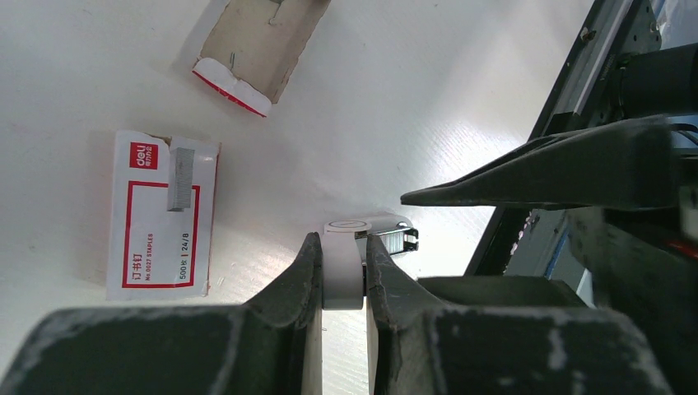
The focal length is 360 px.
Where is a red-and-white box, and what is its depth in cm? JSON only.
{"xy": [160, 238], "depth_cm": 14.2}
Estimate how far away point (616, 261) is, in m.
0.121
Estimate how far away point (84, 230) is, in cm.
14.2
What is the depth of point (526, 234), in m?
0.306
